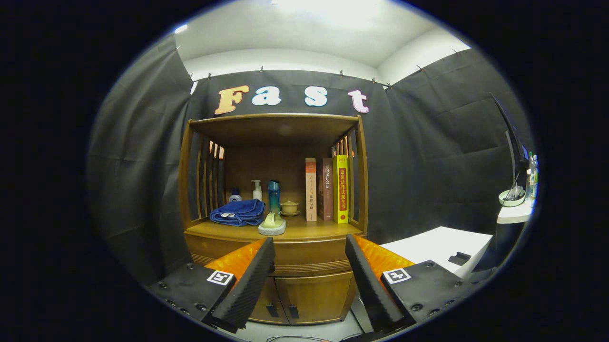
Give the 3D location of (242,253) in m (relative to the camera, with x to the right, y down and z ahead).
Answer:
(-0.055, 0.072, 0.105)

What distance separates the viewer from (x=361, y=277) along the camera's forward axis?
81 millimetres

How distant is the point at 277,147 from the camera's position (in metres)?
0.798

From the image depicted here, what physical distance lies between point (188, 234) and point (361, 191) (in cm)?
57.1

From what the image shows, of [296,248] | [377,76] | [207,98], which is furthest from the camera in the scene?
[377,76]

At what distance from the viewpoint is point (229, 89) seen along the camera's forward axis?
3.835 feet

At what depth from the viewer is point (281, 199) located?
78.0 cm

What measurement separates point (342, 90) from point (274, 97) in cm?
67.0

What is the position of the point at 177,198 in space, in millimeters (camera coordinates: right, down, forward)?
(-999, 188, 855)

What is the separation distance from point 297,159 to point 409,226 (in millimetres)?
1146

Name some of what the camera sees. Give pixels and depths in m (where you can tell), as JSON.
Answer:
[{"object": "drawer", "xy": [309, 259], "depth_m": 0.391}, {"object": "folded blue towel", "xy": [238, 212], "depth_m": 0.521}, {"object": "white table", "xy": [440, 244]}, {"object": "countertop", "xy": [309, 231], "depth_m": 0.472}, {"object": "small lidded cup", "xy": [289, 207], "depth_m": 0.696}]

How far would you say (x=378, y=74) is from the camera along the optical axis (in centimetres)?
156.3

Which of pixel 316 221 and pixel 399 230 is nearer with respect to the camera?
pixel 316 221

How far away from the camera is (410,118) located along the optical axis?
1.144 meters

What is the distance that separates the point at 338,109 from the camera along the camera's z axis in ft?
4.112

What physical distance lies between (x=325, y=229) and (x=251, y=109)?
122.4 cm

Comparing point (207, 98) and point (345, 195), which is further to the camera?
point (207, 98)

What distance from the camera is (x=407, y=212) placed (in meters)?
1.146
